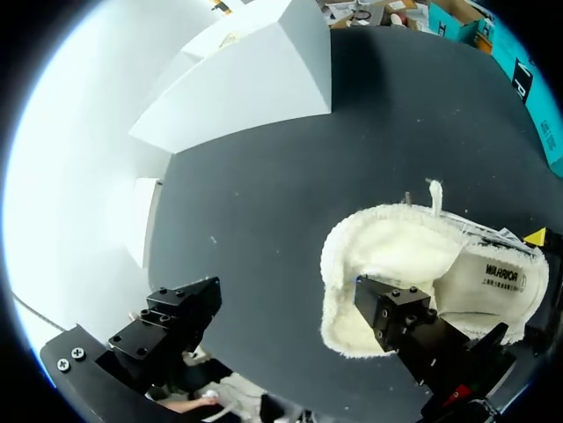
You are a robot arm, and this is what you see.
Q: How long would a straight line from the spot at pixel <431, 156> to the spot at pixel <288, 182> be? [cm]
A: The vector from the spot at pixel <431, 156> to the spot at pixel <288, 182> has a length of 17.1 cm.
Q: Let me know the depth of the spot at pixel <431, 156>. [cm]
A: In camera coordinates, the spot at pixel <431, 156> has a depth of 14.6 cm.
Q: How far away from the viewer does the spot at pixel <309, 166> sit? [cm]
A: The spot at pixel <309, 166> lies at roughly 21.1 cm from the camera.
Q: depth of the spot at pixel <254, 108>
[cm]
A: Measured from the camera, the spot at pixel <254, 108> is 21.4 cm away.
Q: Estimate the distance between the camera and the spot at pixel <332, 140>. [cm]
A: Measured from the camera, the spot at pixel <332, 140> is 20.3 cm away.
